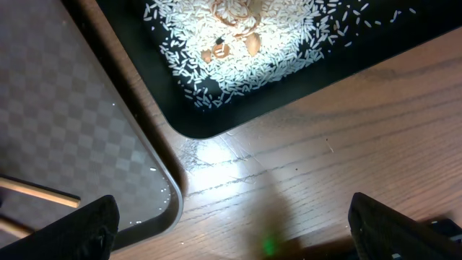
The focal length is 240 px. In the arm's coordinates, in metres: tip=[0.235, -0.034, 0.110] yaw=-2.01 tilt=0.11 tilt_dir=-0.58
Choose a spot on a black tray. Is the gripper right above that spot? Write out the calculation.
Black tray: at (238, 123)
Spot straight below the gripper: (227, 125)
Offset right in the picture ≈ 0.008 m
Offset up in the picture ≈ 0.014 m
Picture right, in the arm's axes = (cos(yaw), sin(yaw)) = (cos(-2.01), sin(-2.01)) = (-0.425, -0.905)
Picture up, in the arm's axes = (-sin(yaw), cos(yaw)) = (0.905, -0.425)
Move = offset right * picture right + offset up * picture up = 0.008 * (-0.425, -0.905) + 0.014 * (0.905, -0.425) = (0.009, -0.013) m
Goal = tip + move = (0.235, -0.034) + (0.009, -0.013) = (0.244, -0.047) m
Length of the move = sqrt(0.009^2 + (-0.013)^2) = 0.016 m
Lined up (within 0.02 m)? 0.016 < 0.02, so yes
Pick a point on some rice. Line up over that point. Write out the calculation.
Rice: at (243, 50)
Spot straight below the gripper: (227, 125)
Offset right in the picture ≈ 0.013 m
Offset up in the picture ≈ 0.064 m
Picture right, in the arm's axes = (cos(yaw), sin(yaw)) = (cos(-2.01), sin(-2.01)) = (-0.425, -0.905)
Picture up, in the arm's axes = (-sin(yaw), cos(yaw)) = (0.905, -0.425)
Move = offset right * picture right + offset up * picture up = 0.013 * (-0.425, -0.905) + 0.064 * (0.905, -0.425) = (0.052, -0.039) m
Goal = tip + move = (0.235, -0.034) + (0.052, -0.039) = (0.287, -0.073) m
Length of the move = sqrt(0.052^2 + (-0.039)^2) = 0.065 m
Already lined up (within 0.02 m)? 0.065 >= 0.02, so no
